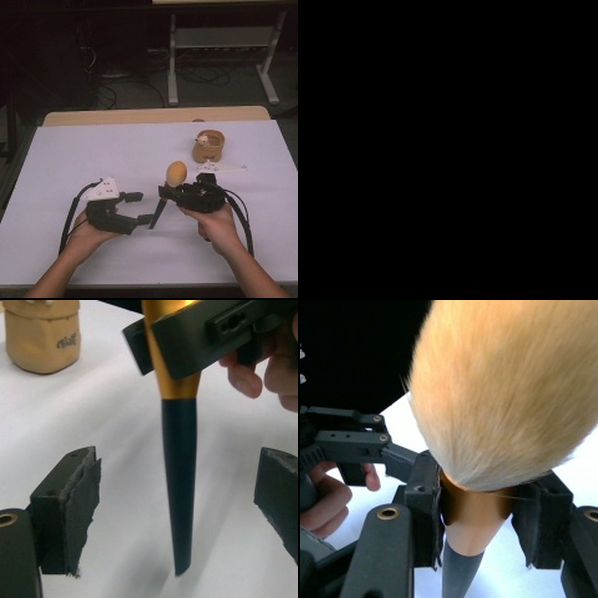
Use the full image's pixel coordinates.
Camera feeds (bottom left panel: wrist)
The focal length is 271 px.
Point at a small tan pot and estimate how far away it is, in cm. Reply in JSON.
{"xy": [41, 334], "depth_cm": 27.2}
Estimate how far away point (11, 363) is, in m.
0.30
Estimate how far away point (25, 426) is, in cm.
23.8
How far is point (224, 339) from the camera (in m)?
0.10
